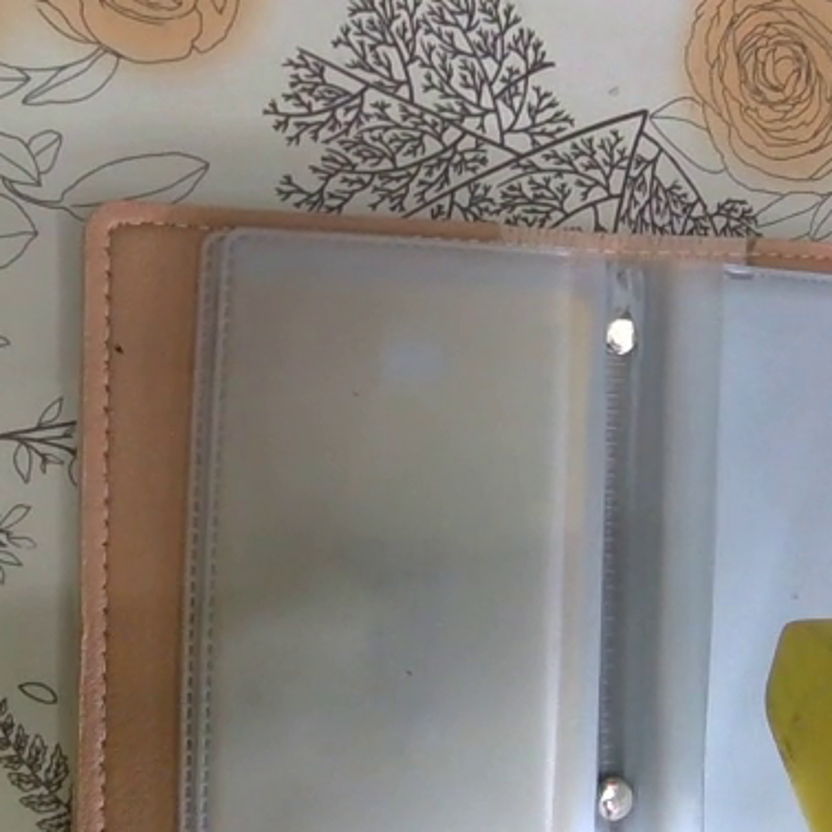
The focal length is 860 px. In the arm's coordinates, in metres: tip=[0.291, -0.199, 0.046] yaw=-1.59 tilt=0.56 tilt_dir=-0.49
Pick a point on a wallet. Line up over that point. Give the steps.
Wallet: at (465, 511)
Where the gripper would land: (290, 617)
Offset right in the picture: about 0.025 m
Offset up in the picture: about 0.013 m
Picture right, in the arm's axes = (cos(yaw), sin(yaw)) = (cos(-1.59), sin(-1.59)) = (-0.019, -1.000)
Picture up, in the arm's axes = (-sin(yaw), cos(yaw)) = (1.000, -0.019)
Move = offset right * picture right + offset up * picture up = 0.025 * (-0.019, -1.000) + 0.013 * (1.000, -0.019) = (0.013, -0.025) m
Goal = tip + move = (0.291, -0.199) + (0.013, -0.025) = (0.304, -0.224) m
Length of the move = sqrt(0.013^2 + (-0.025)^2) = 0.028 m
Already lined up (within 0.02 m)? 0.028 >= 0.02, so no
